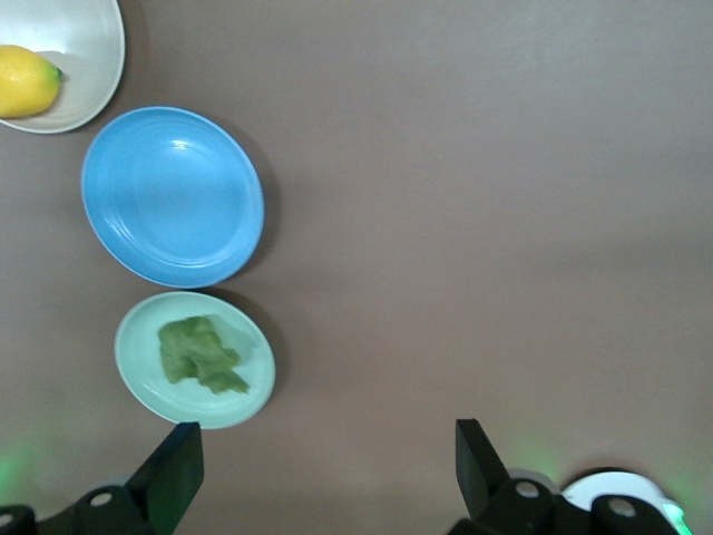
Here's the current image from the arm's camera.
To approach the green lettuce from its side facing away from the gripper, should you come in from the left or right, in the camera's view?
Answer:
Left
Answer false or true: in the wrist camera view, the gripper is to the right of the green lettuce.
Answer:
True
